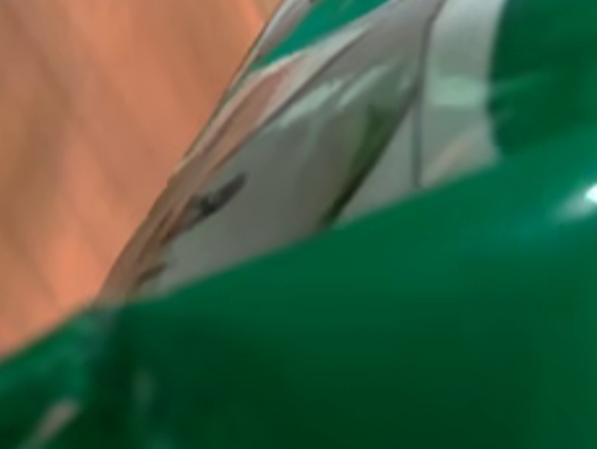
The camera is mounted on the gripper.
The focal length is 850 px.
Please report the distance between the lens and the spot at pixel [97, 144]. No need to be exact.
56 cm
So is the spot at pixel [100, 134] further from the camera than 40 cm, would you say? Reply YES or NO.
YES
does the spot at pixel [173, 69] exceed 100 cm in distance from the camera
Reply YES or NO.
NO
What is the depth value of the spot at pixel [61, 92]? No need to be exact.
54 cm
camera to the spot at pixel [87, 71] distance pls
No need to be exact.
56 cm
I want to know how far the spot at pixel [105, 160] is from the camera. No need to be exact.
56 cm
